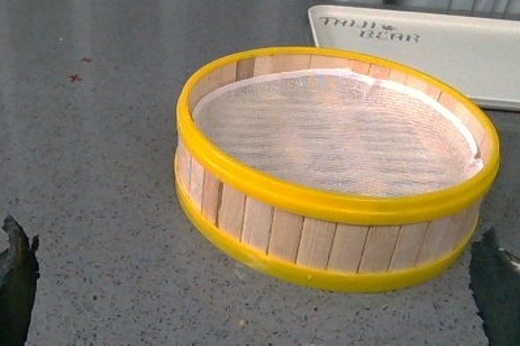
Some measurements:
Input: Does a 10 cm opening suffice to grasp the yellow-rimmed wooden steamer basket across its width?
1: No 2: Yes
Output: 1: No
Input: How far does the yellow-rimmed wooden steamer basket lie from the point of view of this shot?
1: 28.0 cm 2: 19.4 cm 3: 40.4 cm
Output: 1: 28.0 cm
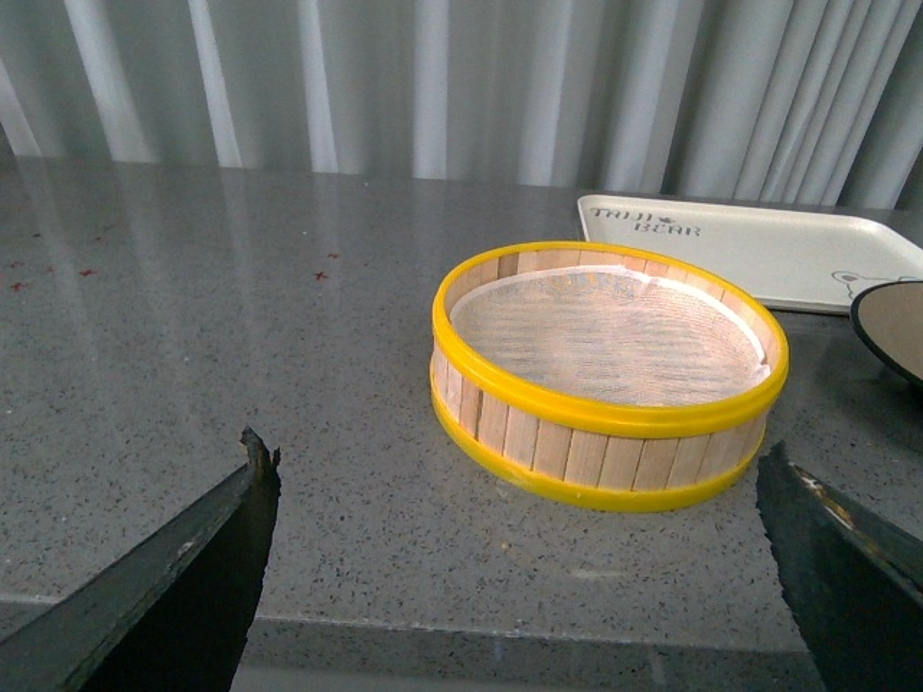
Input: How far does the cream-white tray lie from the point of view of this shot?
1: 96.1 cm 2: 149.2 cm 3: 61.9 cm
Output: 3: 61.9 cm
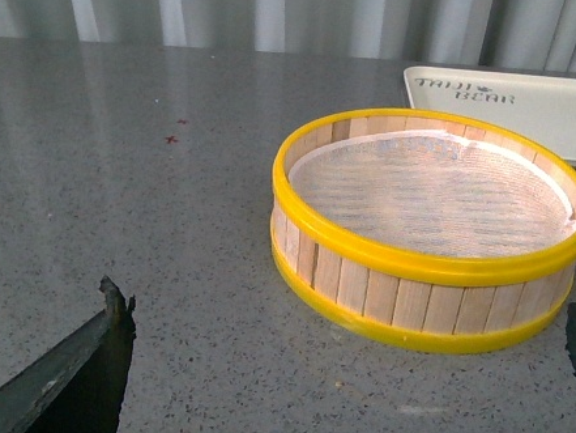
Input: How far does the yellow-rimmed wooden steamer basket lie from the point of view of this shot?
1: 14.4 cm 2: 28.4 cm
Output: 2: 28.4 cm
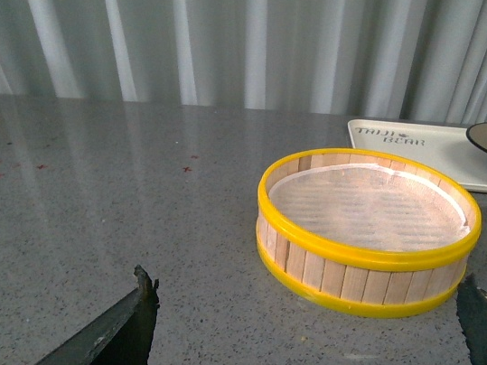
Input: How far does the yellow-rimmed wooden steamer basket lie from the point of view of this shot?
1: 84.1 cm 2: 16.2 cm 3: 48.6 cm 4: 28.1 cm
Output: 4: 28.1 cm
